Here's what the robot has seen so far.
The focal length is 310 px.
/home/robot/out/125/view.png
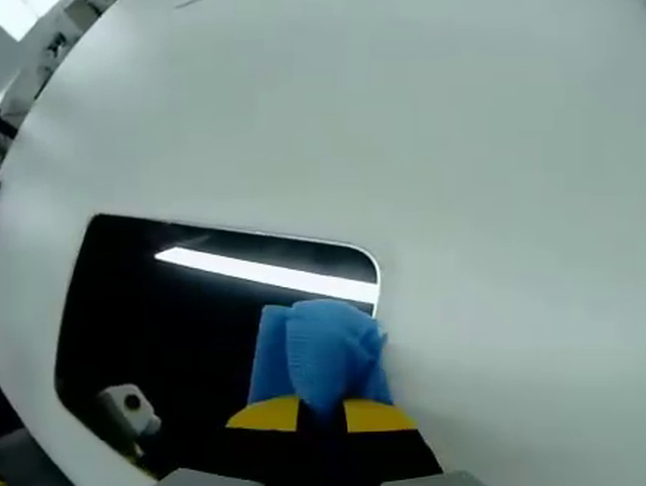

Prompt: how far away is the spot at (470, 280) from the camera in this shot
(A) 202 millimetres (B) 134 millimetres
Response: (B) 134 millimetres

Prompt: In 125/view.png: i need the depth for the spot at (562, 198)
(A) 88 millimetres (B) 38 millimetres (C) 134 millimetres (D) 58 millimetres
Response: (C) 134 millimetres

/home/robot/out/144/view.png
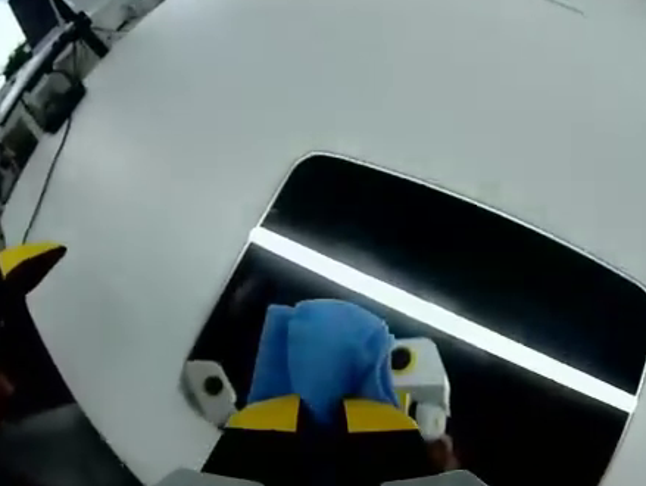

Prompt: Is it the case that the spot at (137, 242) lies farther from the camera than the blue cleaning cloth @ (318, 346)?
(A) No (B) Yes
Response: (B) Yes

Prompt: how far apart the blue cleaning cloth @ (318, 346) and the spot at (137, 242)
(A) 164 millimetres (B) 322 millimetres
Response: (A) 164 millimetres

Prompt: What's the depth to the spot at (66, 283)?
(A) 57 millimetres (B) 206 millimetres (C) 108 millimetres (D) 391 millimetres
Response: (B) 206 millimetres

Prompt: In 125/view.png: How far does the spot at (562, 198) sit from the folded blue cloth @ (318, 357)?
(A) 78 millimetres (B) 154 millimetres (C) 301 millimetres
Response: (B) 154 millimetres

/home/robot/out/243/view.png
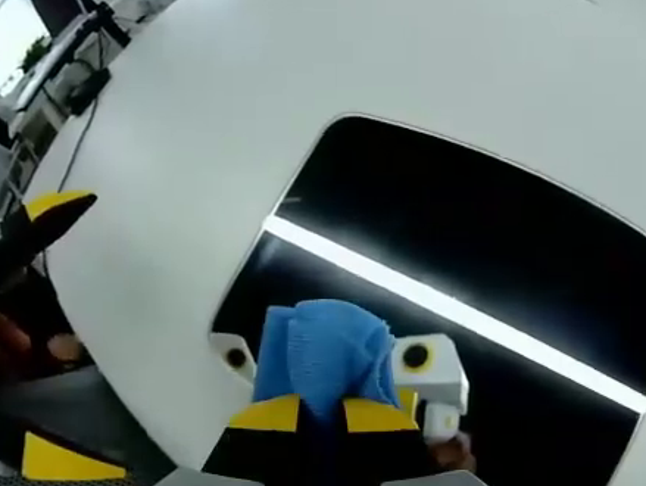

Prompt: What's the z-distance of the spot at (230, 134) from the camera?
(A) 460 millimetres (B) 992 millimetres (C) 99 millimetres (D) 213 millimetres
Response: (D) 213 millimetres

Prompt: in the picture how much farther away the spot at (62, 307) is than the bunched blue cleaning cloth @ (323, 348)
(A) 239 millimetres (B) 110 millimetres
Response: (B) 110 millimetres

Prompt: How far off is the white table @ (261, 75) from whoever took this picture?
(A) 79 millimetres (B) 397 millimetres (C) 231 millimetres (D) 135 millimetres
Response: (C) 231 millimetres

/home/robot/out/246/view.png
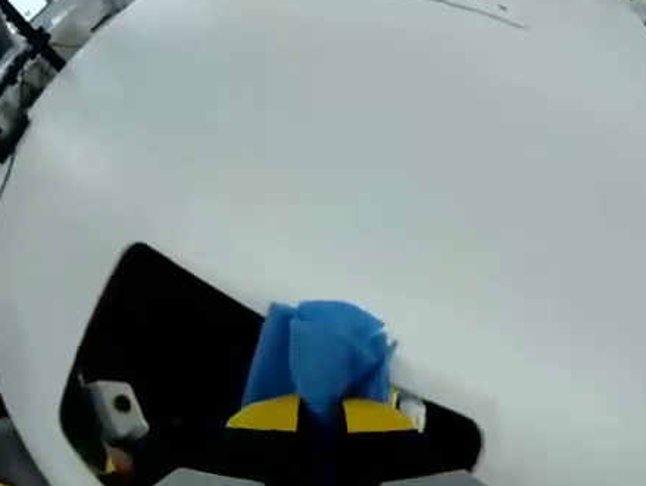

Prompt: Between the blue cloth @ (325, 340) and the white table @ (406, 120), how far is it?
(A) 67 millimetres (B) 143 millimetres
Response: (B) 143 millimetres

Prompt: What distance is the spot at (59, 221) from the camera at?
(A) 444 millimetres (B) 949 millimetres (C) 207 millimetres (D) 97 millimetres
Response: (C) 207 millimetres

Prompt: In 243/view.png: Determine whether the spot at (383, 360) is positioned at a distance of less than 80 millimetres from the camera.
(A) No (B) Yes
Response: (A) No

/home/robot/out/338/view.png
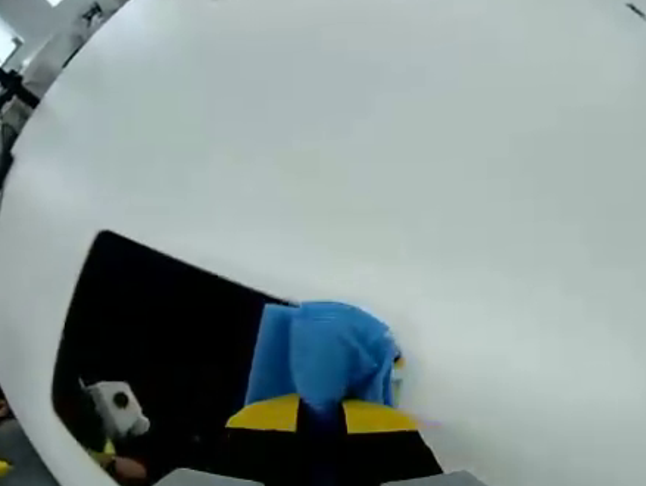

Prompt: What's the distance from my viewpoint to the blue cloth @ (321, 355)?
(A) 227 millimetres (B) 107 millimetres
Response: (B) 107 millimetres

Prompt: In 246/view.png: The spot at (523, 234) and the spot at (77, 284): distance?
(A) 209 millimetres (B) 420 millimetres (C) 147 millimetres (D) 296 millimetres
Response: (D) 296 millimetres

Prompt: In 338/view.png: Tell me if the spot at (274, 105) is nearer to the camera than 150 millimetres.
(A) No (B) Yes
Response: (A) No

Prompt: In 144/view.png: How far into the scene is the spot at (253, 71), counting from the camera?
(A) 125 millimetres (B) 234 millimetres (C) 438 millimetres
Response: (B) 234 millimetres

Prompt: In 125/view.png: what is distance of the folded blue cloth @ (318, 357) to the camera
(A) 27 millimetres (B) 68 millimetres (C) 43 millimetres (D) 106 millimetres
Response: (D) 106 millimetres

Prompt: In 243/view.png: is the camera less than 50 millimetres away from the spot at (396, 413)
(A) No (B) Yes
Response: (A) No

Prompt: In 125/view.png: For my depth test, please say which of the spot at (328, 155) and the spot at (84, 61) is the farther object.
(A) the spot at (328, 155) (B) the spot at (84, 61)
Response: (B) the spot at (84, 61)

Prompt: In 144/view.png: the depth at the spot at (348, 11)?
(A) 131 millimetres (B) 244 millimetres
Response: (B) 244 millimetres

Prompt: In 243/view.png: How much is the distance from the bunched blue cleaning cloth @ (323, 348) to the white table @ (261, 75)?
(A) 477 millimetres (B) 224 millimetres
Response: (B) 224 millimetres

